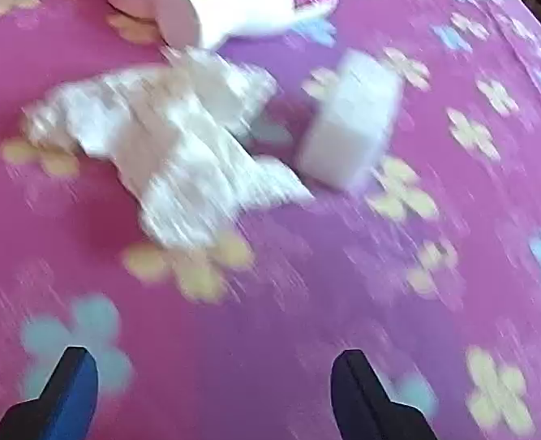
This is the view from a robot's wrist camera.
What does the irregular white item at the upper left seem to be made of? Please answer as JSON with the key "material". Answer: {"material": "paper"}
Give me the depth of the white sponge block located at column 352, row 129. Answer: about 19.8 centimeters
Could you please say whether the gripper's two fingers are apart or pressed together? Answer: The gripper's two fingers are apart.
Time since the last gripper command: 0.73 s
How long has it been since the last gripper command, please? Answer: 0.73 s
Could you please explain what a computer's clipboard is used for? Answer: It temporarily holds copied or cut data so that it can be pasted elsewhere.
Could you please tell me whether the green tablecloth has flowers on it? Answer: Yes, but the cloth is pinkish-purple.
